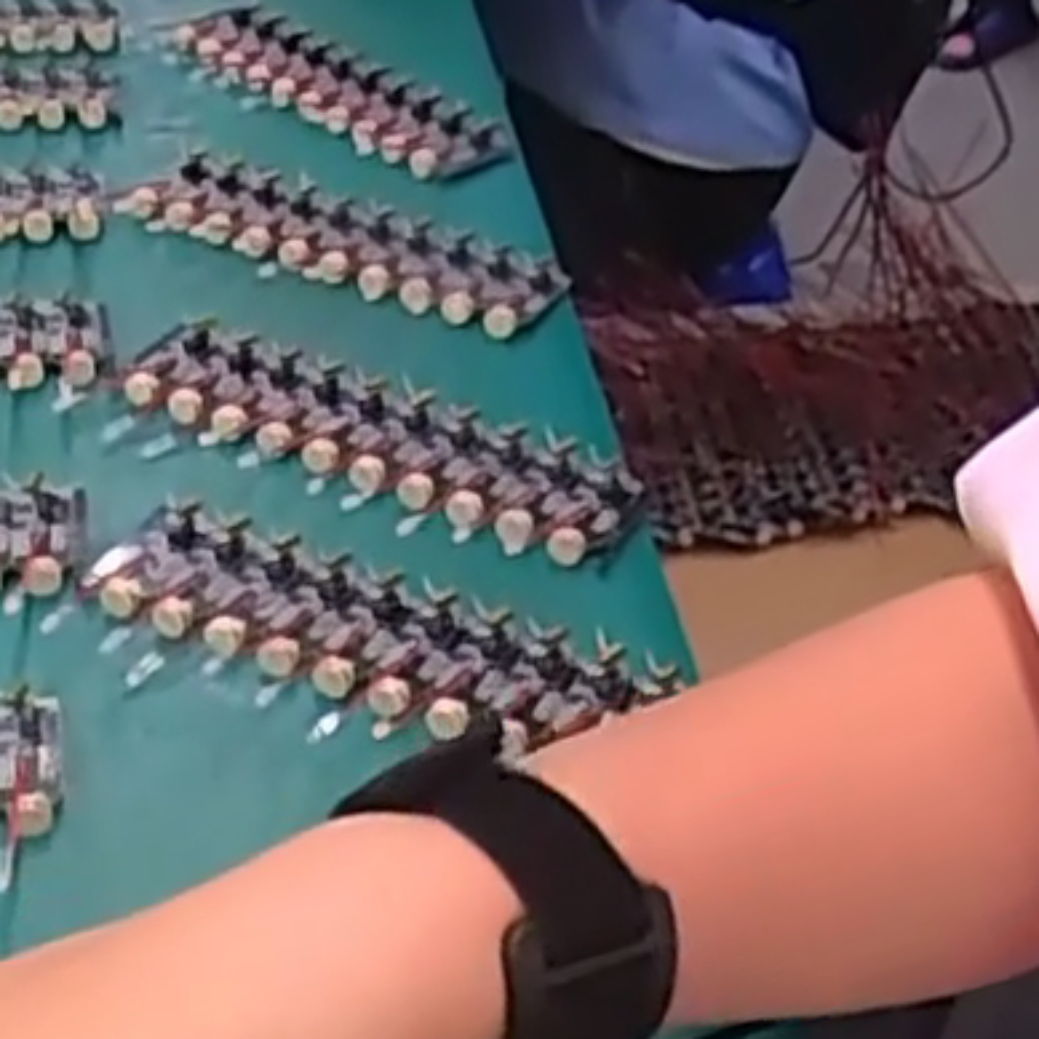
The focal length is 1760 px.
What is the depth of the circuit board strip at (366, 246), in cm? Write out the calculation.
Opposite edges: (142, 183), (553, 310)
Real span ≈ 14.9 cm
Span in the image = √((553 − 142)² + (310 − 183)²) = 430 px
Distance from the camera = focal length × real span / span in the image = 1760 × 14.9 / 430 = 61.0 cm
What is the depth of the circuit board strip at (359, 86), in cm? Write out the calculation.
Opposite edges: (186, 21), (491, 167)
Real span ≈ 13.5 cm
Span in the image = √((491 − 186)² + (167 − 21)²) = 338 px
Distance from the camera = focal length × real span / span in the image = 1760 × 13.5 / 338 = 70.3 cm
